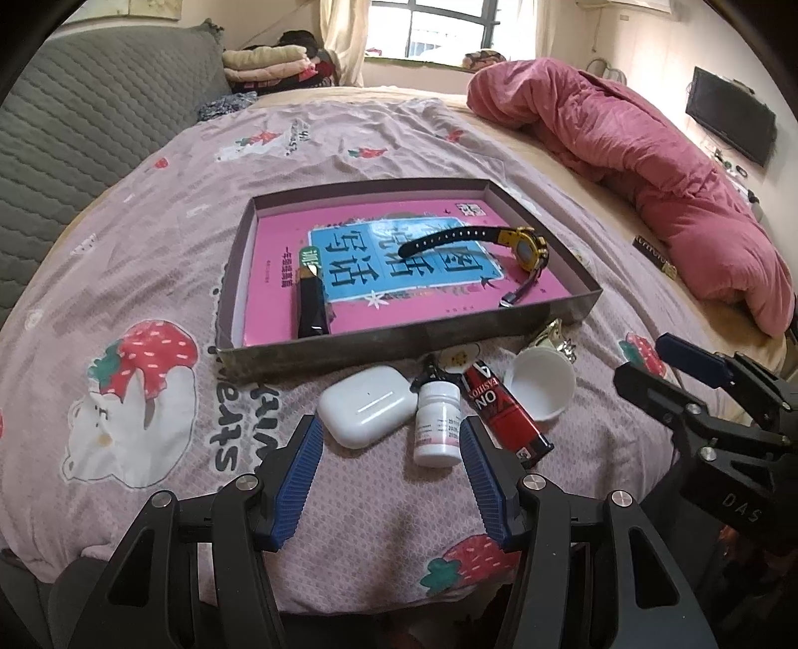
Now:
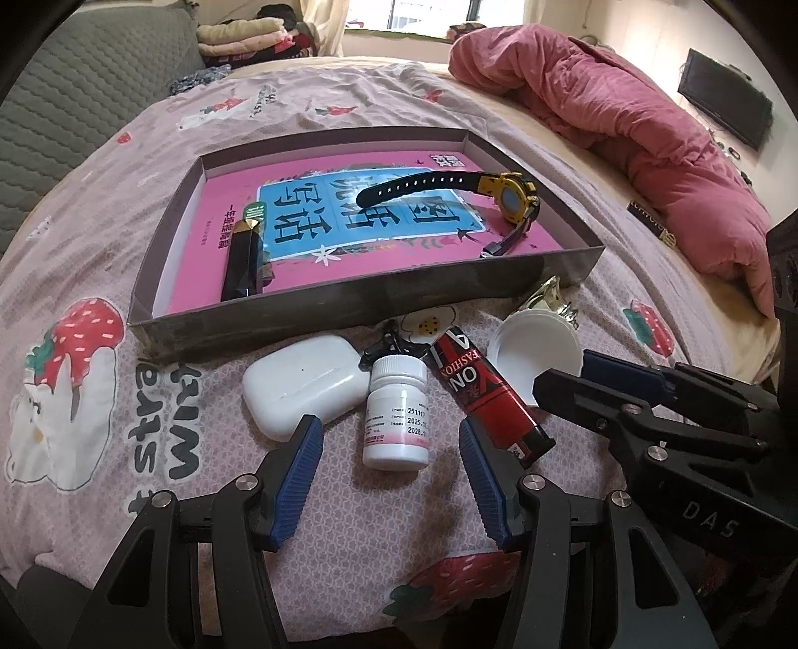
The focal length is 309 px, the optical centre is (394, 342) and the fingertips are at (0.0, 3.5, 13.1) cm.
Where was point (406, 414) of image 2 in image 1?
[447, 423]
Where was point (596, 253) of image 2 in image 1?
[595, 295]
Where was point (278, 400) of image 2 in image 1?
[351, 416]
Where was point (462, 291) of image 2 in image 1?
[485, 331]
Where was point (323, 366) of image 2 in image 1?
[383, 390]
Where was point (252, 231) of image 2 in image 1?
[316, 278]
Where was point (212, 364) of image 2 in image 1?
[286, 385]
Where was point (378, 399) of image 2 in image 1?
[425, 413]
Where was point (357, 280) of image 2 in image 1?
[405, 326]
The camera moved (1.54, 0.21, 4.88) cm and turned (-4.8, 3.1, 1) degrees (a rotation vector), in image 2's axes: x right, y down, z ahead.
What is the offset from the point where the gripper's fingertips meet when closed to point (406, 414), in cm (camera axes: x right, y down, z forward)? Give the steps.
Match in image 1: (447, 423)
Lens distortion: too large to triangulate
Depth: about 12.0 cm
Right of the camera = (x - centre x) * depth / focal length = (406 - 394) * 12.0 / 309 = 0.5 cm
Down from the camera = (y - centre y) * depth / focal length = (414 - 342) * 12.0 / 309 = 2.8 cm
From the fingertips = (right, down, depth) - fingertips = (0.5, 2.8, 12.0) - (0.0, 3.5, 13.1) = (0.5, -0.7, -1.1) cm
Between the fingers? yes
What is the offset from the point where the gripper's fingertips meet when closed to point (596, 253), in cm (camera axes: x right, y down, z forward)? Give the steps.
Match in image 1: (595, 295)
Lens distortion: large, but it has little effect on this depth
Without the rotation = (595, 295) rotated by (4.8, -3.1, -1) degrees = (574, 267)
Disparity in x = 574 - 596 = -22 px
Pixels from centre = 574 - 394 = 180 px
Depth = (focal length * move right - pixels from centre * move ahead) / disparity = (309 * 1.54 - 180 * 4.88) / (-22) = (475.86 - 878.4) / (-22) = -402.54 / (-22) = 18.3 cm
Right of the camera: about 14.7 cm
Down from the camera: about -6.5 cm
From the fingertips = (right, down, depth) - fingertips = (14.7, -6.5, 18.3) - (0.0, 3.5, 13.1) = (14.7, -10.0, 5.2) cm
Between the fingers? no
